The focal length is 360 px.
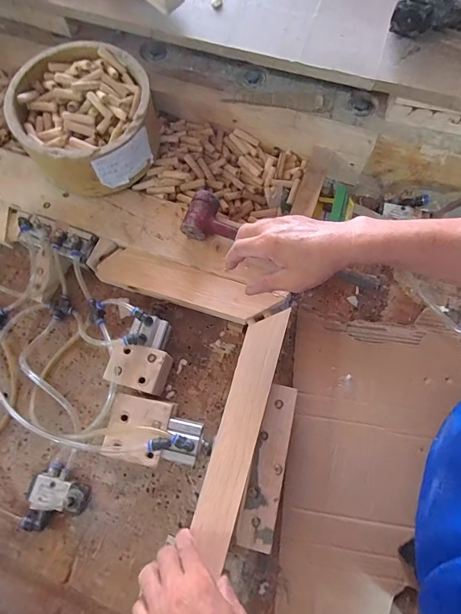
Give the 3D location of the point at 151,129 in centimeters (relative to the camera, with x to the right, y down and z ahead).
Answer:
(-14.0, -31.4, 61.1)

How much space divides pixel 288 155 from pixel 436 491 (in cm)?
55.4

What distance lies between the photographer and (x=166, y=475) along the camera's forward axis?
538mm

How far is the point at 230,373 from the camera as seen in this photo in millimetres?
580

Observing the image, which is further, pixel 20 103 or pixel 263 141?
pixel 263 141

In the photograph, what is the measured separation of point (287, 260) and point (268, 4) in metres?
0.465

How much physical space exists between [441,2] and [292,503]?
2.447 ft

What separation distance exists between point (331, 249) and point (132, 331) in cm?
30.8

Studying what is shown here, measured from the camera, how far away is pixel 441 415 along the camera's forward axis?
555 mm

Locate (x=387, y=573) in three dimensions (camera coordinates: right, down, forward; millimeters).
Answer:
(208, 353, 497)

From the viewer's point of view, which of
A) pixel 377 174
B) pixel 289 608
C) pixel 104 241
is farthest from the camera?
pixel 377 174

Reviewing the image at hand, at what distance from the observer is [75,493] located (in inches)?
19.94

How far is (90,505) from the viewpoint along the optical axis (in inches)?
20.53

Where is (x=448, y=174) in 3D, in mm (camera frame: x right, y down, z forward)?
(382, -234, 628)

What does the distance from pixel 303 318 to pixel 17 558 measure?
1.785 ft

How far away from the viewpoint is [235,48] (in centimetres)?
53.1

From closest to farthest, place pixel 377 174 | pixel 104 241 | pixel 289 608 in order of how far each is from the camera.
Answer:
1. pixel 289 608
2. pixel 104 241
3. pixel 377 174

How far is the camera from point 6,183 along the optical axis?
1.992 ft

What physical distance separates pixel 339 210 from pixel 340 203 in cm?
1.4

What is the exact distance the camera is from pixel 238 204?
2.093 feet

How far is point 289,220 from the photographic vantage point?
418 millimetres

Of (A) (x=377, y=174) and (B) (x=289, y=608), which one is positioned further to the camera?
(A) (x=377, y=174)

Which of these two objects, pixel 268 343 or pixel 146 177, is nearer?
pixel 268 343
